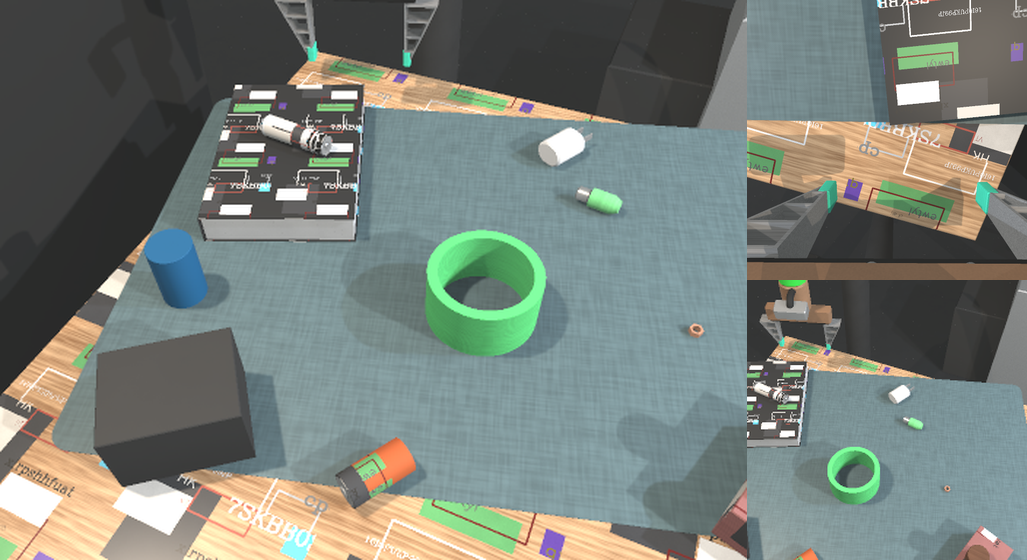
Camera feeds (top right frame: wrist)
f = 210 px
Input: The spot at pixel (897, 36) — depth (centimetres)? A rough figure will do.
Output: The spot at pixel (897, 36) sits about 13 centimetres away.
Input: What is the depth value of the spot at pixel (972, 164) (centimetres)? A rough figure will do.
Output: Roughly 17 centimetres.
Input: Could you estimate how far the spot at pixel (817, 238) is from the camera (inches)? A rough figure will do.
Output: It's about 48 inches away.
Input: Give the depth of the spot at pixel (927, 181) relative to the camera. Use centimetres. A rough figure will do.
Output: That's 18 centimetres.
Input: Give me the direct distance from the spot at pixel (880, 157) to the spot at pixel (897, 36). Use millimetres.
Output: I'd say 93 millimetres.
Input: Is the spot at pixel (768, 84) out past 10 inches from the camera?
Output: nope
